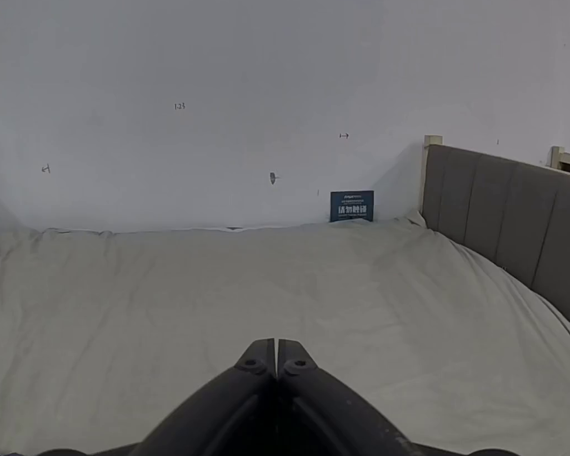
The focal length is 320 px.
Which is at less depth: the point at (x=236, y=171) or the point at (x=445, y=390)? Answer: the point at (x=445, y=390)
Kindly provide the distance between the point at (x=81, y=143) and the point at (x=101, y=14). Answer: approximately 52.9 centimeters
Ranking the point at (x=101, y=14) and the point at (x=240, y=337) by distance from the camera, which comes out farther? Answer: the point at (x=101, y=14)
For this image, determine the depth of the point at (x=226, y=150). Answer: approximately 112.2 centimeters
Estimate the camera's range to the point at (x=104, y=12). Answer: approximately 90.0 centimeters
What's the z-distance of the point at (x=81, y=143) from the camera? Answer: approximately 106.3 centimeters
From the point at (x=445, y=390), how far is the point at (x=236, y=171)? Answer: approximately 97.4 centimeters
